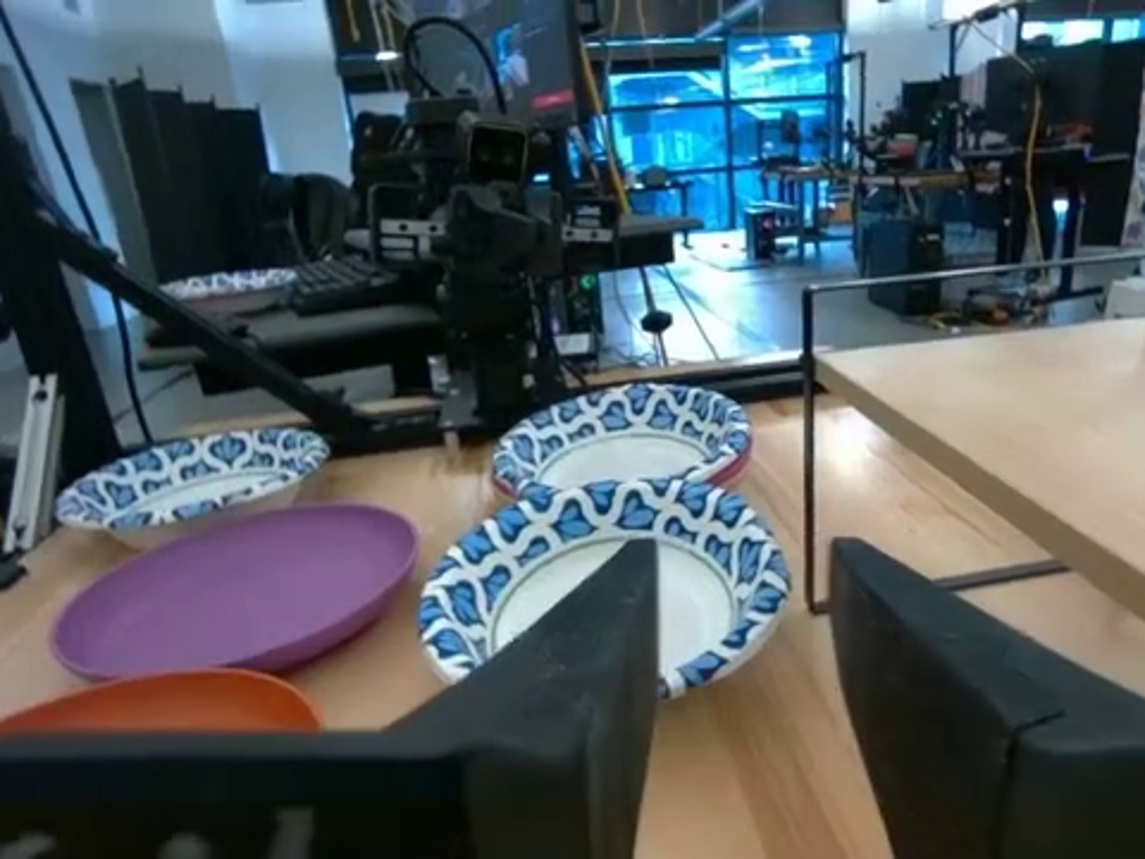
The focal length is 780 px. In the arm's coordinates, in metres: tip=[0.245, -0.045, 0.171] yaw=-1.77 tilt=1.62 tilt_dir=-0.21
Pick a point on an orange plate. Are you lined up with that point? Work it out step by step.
Orange plate: at (220, 700)
Where the gripper would land if lowered vertically: (761, 817)
Error right in the image ≈ -0.211 m
Error up in the image ≈ 0.174 m
Image right, in the arm's axes = (cos(yaw), sin(yaw)) = (cos(-1.77), sin(-1.77)) = (-0.198, -0.980)
Image up, in the arm's axes = (-sin(yaw), cos(yaw)) = (0.980, -0.198)
Move = error right × image right + error up × image up = -0.211 × (-0.198, -0.980) + 0.174 × (0.980, -0.198) = (0.212, 0.172) m
Goal = tip + move = (0.245, -0.045) + (0.212, 0.172) = (0.457, 0.127) m
Distance to move = √(0.212² + 0.172²) = 0.273 m
Lined up (within 0.02 m)? 0.273 ≥ 0.02, so no
